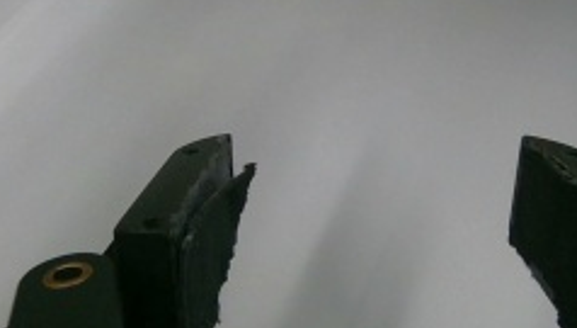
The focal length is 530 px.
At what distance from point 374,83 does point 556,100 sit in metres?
0.080

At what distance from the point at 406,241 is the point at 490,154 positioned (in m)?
0.053

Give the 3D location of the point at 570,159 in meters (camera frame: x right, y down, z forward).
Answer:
(0.049, -0.001, 0.087)

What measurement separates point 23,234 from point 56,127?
1.70 inches

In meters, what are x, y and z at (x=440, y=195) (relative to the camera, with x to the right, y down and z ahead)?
(0.058, 0.012, 0.198)

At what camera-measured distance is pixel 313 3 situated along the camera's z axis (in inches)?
9.59

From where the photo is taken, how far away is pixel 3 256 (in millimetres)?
185

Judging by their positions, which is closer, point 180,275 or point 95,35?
point 180,275

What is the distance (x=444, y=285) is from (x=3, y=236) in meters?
0.153

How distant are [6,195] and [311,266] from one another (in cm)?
11.2

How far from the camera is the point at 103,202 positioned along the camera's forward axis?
19.5 cm

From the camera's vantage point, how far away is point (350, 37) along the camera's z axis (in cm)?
23.4

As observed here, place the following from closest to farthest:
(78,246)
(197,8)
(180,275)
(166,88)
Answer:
1. (180,275)
2. (78,246)
3. (166,88)
4. (197,8)

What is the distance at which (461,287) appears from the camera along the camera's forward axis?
0.595 ft

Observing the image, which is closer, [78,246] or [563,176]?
[563,176]

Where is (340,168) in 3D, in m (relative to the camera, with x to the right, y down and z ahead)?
(0.021, 0.002, 0.203)

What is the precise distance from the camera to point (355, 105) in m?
0.217

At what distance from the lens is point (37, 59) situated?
8.84 inches

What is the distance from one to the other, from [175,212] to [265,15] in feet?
0.594

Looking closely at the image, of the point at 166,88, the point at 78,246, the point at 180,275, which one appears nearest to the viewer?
the point at 180,275

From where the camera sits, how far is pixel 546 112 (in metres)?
0.217

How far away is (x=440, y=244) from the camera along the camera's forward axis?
7.44 inches
